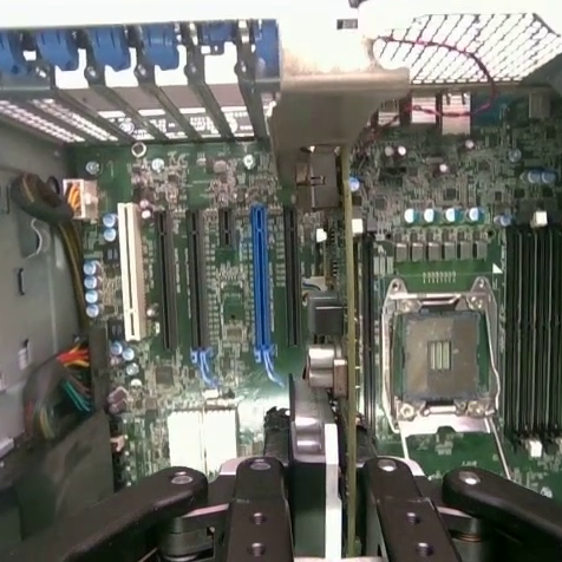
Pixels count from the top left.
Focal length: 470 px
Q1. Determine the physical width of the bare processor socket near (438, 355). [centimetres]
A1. 7 centimetres

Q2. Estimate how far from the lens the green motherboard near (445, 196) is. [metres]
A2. 0.30 metres

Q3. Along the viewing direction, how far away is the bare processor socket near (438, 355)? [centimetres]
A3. 31 centimetres

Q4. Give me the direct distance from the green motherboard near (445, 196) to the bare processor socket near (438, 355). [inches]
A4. 4 inches

